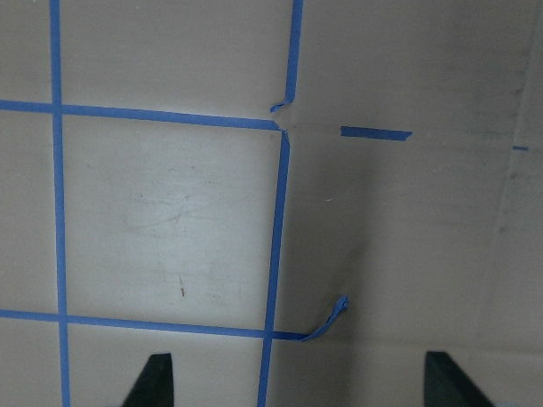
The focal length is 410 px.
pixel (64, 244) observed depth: 46.2 centimeters.
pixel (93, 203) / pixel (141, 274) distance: 9.6 centimeters.
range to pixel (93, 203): 45.2 centimeters.
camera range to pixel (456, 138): 43.3 centimeters.
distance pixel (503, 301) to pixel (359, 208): 20.2 centimeters.
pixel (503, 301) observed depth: 47.1 centimeters.
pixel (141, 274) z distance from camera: 46.8 centimeters.
